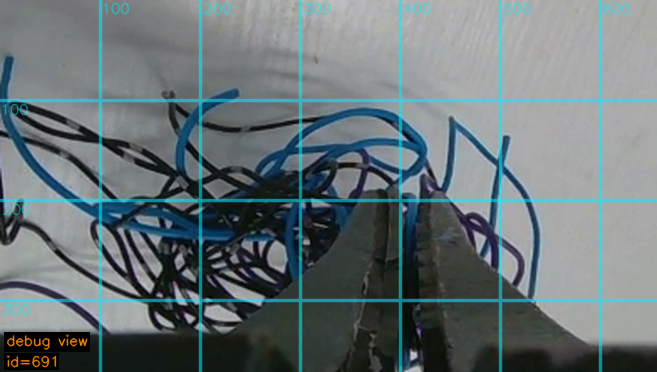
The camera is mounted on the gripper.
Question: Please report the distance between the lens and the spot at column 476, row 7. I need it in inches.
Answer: The depth is 9.0 in.

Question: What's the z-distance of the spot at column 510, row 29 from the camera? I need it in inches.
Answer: Close to 9.3 in.

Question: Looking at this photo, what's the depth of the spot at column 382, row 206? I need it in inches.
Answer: That's 5.1 in.

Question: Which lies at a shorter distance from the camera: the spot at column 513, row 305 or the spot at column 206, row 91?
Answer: The nearer one is the spot at column 513, row 305.

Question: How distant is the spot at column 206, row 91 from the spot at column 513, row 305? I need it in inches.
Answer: Looks like 5.5 in.

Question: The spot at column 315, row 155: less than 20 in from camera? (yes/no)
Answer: yes

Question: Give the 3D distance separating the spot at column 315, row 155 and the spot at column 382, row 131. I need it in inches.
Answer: They're about 0.9 in apart.

